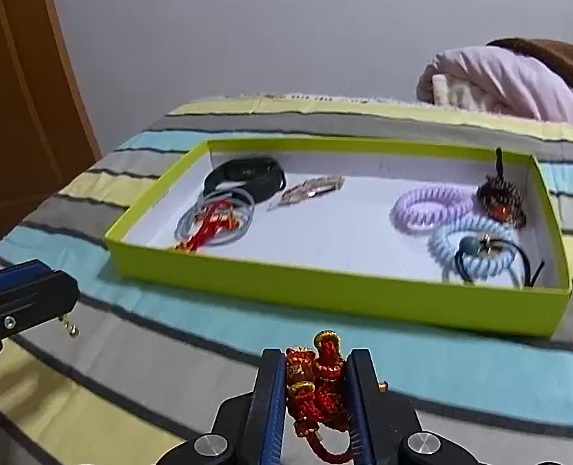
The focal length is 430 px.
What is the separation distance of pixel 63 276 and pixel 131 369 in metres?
0.08

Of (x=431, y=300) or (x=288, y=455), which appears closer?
(x=288, y=455)

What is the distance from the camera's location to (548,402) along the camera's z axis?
0.16 meters

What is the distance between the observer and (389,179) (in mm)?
329

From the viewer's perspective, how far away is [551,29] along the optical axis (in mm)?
1216

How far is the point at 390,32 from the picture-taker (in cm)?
123.8

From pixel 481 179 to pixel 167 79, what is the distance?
1.22 m

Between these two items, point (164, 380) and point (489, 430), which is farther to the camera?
point (164, 380)

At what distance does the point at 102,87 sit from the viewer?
1.28m

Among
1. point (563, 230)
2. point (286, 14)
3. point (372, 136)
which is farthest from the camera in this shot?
point (286, 14)

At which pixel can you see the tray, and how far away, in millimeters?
(329, 284), 214 millimeters

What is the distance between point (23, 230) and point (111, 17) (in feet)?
3.53

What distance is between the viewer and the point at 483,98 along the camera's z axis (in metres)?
0.60

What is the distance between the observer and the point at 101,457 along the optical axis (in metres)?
0.17

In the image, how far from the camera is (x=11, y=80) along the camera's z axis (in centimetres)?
90.8

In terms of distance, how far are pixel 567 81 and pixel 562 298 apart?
51.9 centimetres

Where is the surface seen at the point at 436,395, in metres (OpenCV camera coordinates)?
(0.069, 0.075, 0.178)

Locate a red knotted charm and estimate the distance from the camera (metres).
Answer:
(315,391), 0.107 metres

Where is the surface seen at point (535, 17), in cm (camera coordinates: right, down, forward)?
(87.7, -79.5, 119.1)
